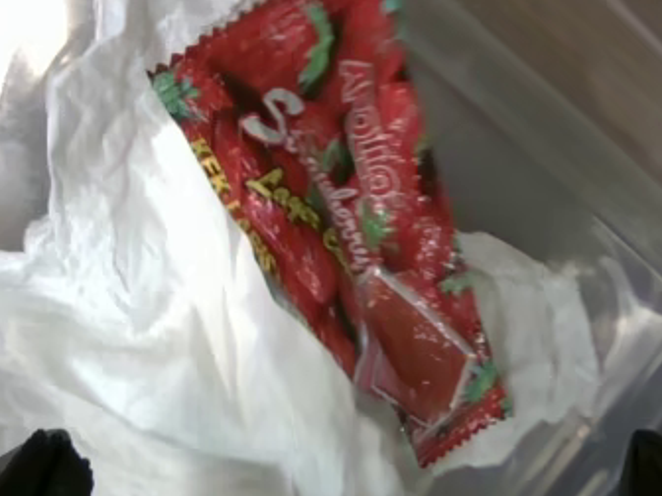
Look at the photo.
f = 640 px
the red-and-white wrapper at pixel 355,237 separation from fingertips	5.9cm.
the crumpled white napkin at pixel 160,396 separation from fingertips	7.1cm.
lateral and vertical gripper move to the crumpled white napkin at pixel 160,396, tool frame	4.5cm left, 2.7cm down.
